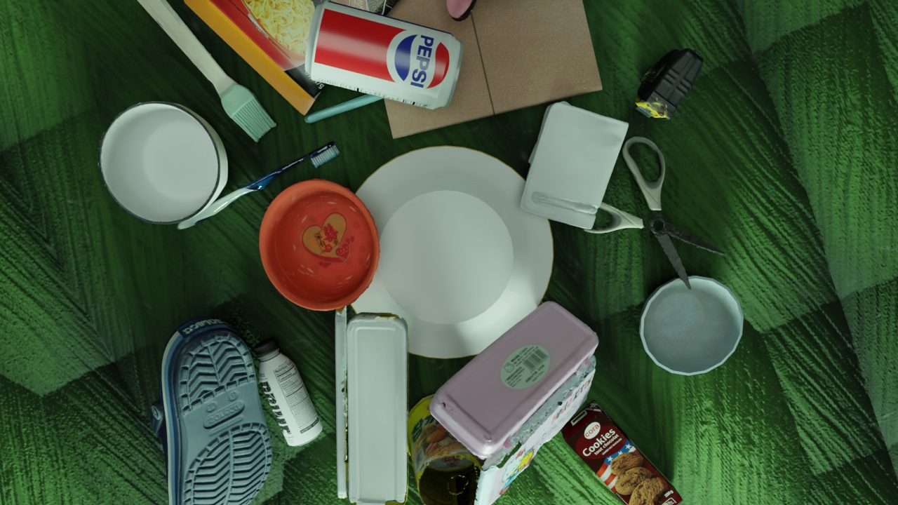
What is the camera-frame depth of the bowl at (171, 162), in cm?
63.3
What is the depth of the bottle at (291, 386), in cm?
69.0
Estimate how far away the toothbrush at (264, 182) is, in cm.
66.4
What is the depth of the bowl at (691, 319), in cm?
68.1
